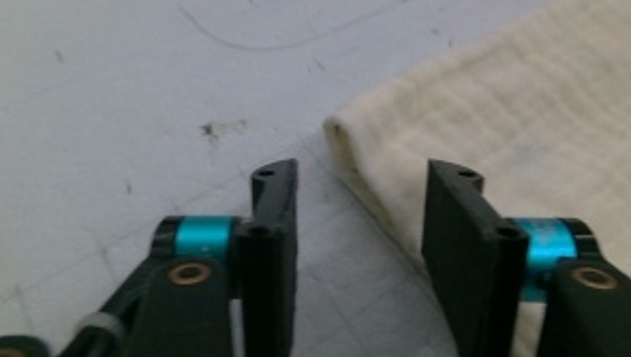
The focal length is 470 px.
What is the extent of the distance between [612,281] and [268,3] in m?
0.139

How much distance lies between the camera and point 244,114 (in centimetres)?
13.9

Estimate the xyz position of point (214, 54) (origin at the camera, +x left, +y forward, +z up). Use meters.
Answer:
(0.033, 0.151, 0.040)

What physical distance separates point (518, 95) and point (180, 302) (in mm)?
127

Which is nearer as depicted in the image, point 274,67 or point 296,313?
point 296,313

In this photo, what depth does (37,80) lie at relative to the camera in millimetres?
142

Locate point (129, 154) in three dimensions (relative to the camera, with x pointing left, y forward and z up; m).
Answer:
(0.052, 0.129, 0.007)

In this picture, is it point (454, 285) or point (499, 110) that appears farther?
point (499, 110)

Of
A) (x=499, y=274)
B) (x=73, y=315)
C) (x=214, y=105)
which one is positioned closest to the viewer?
(x=499, y=274)

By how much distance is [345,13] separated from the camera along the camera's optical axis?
165mm

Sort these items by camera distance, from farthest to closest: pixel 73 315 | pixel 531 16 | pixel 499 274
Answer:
pixel 531 16 → pixel 73 315 → pixel 499 274

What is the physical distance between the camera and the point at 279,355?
76mm

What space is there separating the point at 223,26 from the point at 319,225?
8.1cm

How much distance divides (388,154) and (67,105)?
9.6 cm

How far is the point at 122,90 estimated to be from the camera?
0.142 metres

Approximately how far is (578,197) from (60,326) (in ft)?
0.447

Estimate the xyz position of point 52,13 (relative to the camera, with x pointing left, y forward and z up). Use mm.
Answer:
(90, 158, 56)

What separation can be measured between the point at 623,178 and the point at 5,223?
0.554 feet

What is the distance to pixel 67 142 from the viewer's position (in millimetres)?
131

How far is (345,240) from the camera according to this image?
119 millimetres

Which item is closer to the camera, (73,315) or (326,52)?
(73,315)

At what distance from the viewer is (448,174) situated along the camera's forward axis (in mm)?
92

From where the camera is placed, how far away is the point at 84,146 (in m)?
0.130
